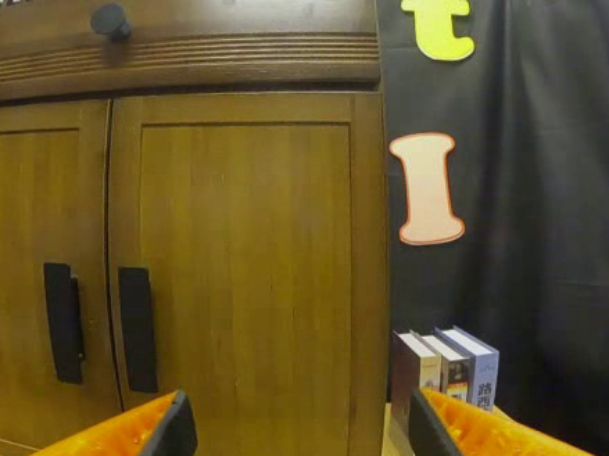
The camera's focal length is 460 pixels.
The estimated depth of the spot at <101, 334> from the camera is 42.6 centimeters.
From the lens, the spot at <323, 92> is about 42.7 centimeters away.
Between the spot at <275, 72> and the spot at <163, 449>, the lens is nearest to the spot at <163, 449>.
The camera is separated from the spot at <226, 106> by 42.4 centimeters.
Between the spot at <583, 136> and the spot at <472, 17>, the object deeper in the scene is the spot at <472, 17>.
